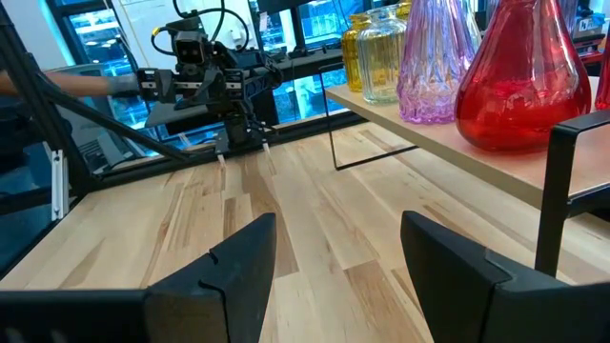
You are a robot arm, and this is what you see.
the red vase near (524, 91) side-to-side offset relative to the gripper:
10.6 centimeters right.
Wrist camera up/down from the gripper's centerline toward the red vase near (524, 91):
Up.
remaining stroke from fingertips to the red vase near (524, 91):
7.6 centimeters.
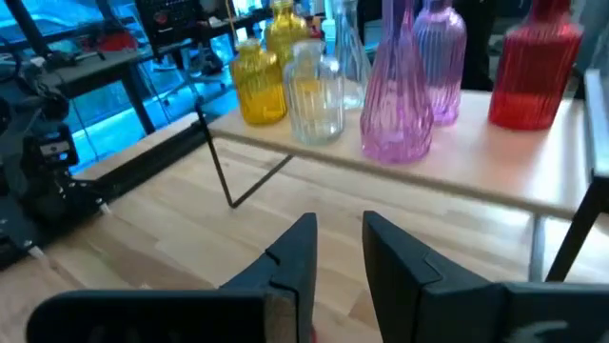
the ribbed pink vase near (396, 120) side-to-side offset relative to the gripper:
6.3 centimeters right.
Wrist camera up/down from the gripper's centerline toward the red vase near (542, 41):
Up.
remaining stroke from fingertips to the ribbed pink vase near (396, 120):
16.9 centimeters.
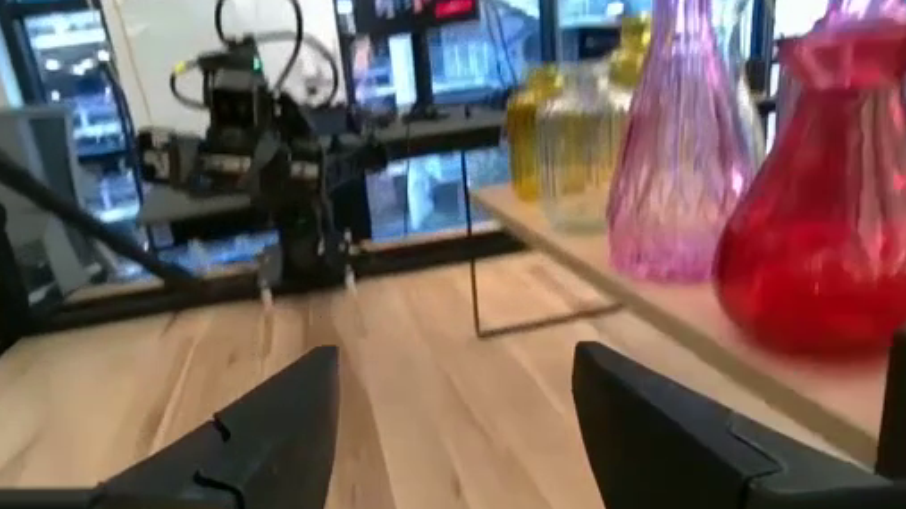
the red vase near (840, 265) side-to-side offset relative to the gripper:
12.3 centimeters right.
remaining stroke from fingertips to the red vase near (840, 265):
6.9 centimeters.
